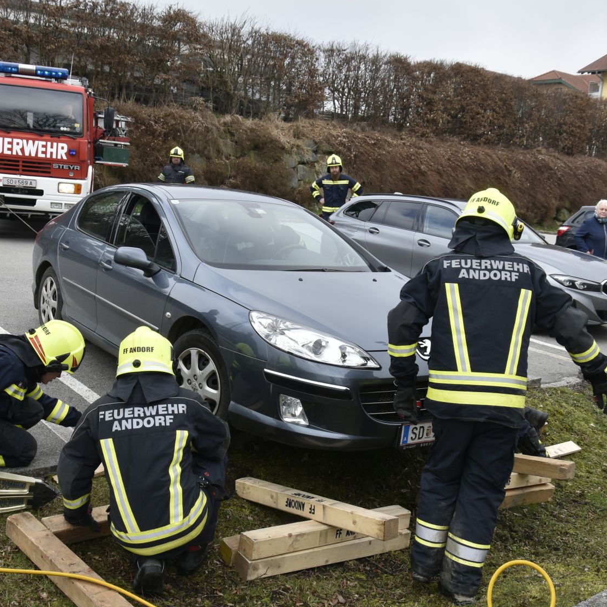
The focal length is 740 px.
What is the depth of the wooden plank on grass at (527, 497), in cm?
436.7
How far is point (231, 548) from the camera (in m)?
3.488
